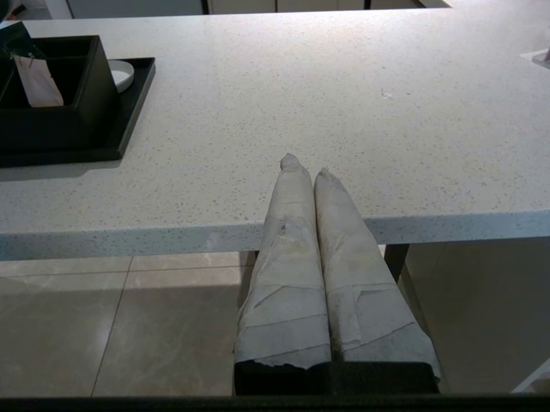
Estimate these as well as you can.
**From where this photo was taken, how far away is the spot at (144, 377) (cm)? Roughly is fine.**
106cm.

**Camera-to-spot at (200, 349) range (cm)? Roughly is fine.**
112cm.

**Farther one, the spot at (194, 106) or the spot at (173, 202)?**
The spot at (194, 106).

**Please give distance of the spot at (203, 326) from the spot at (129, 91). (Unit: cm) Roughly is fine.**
88cm.

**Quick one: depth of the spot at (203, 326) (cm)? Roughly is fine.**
117cm.

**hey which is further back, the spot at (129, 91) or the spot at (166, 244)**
The spot at (129, 91).

